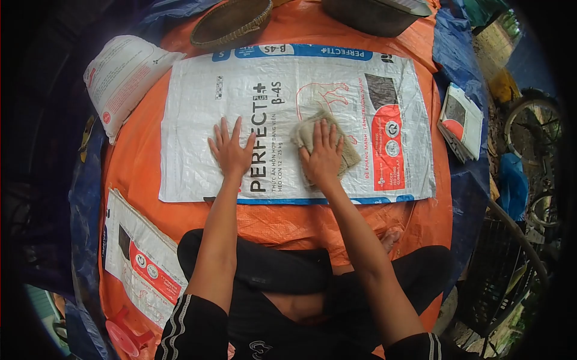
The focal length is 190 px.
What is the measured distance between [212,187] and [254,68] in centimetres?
38.4

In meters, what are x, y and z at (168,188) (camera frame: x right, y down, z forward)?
(-0.356, 0.029, 0.472)

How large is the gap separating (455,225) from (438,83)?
1.838 feet

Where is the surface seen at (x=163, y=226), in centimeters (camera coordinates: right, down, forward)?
(-37.9, 14.5, 46.3)

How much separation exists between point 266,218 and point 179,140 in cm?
34.9

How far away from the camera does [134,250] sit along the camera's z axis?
1.432 feet

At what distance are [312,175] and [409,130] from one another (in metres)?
0.354

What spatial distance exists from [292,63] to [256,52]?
122mm

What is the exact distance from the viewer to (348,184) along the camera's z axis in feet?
1.579

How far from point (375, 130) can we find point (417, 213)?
11.28 inches

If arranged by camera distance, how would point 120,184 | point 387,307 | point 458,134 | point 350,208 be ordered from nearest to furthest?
point 387,307 < point 350,208 < point 458,134 < point 120,184

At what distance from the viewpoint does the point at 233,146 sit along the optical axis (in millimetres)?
468

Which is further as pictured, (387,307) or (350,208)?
(350,208)

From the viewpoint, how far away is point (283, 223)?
0.473 metres

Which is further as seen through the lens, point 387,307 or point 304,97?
point 304,97

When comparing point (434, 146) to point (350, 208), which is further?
point (434, 146)

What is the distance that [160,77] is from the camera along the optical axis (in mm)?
519

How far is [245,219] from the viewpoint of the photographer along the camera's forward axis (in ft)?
1.515

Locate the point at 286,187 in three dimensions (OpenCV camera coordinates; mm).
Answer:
(-2, 23, 479)

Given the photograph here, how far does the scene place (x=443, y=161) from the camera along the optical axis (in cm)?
46.7

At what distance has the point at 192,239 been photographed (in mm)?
354

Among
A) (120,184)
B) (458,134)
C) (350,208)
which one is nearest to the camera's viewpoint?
(350,208)

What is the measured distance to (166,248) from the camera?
0.439 meters
